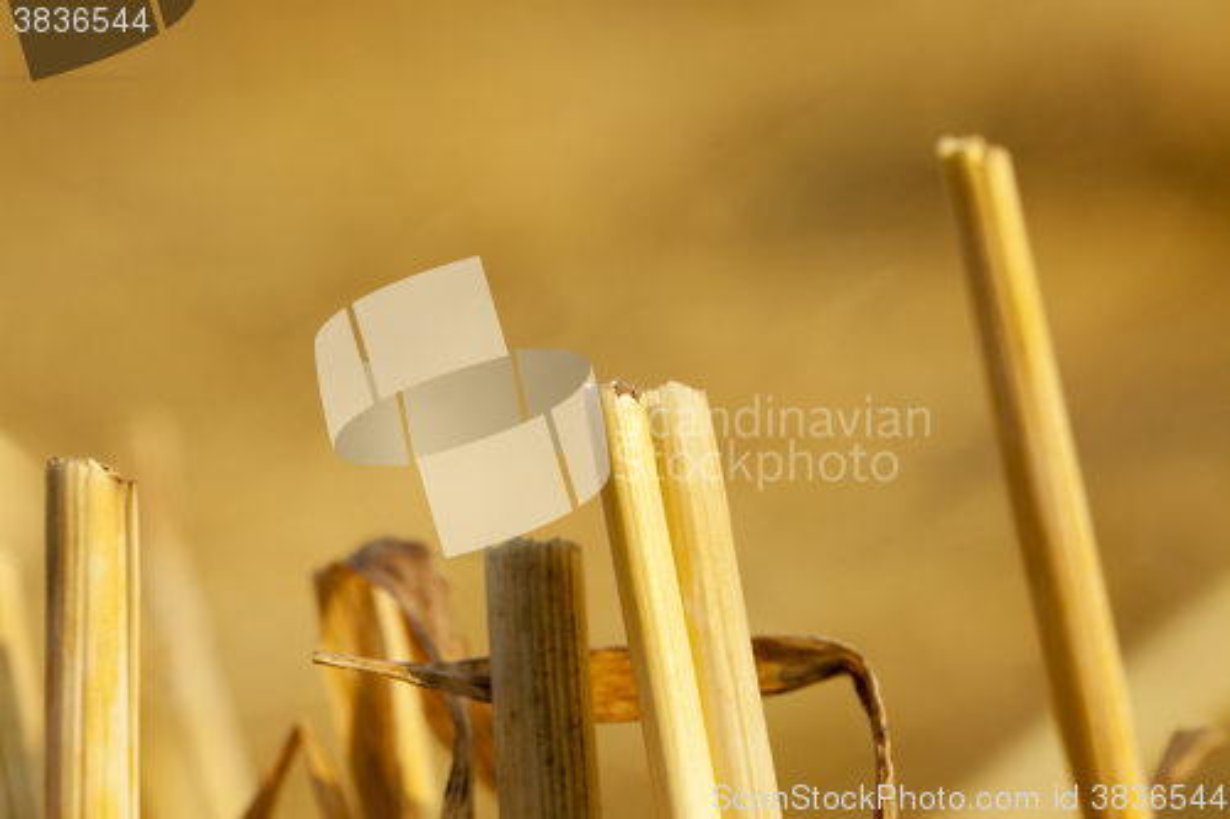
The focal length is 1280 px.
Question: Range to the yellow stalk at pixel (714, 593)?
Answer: That's 2.5 inches.

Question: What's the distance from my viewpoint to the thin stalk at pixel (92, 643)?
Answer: Around 2.5 inches.

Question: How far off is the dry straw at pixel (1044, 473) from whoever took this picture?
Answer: The dry straw at pixel (1044, 473) sits about 2.5 inches away.

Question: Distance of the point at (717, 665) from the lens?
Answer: It's roughly 2.5 inches from the lens.

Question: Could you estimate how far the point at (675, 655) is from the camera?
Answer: It's about 2.4 inches away.

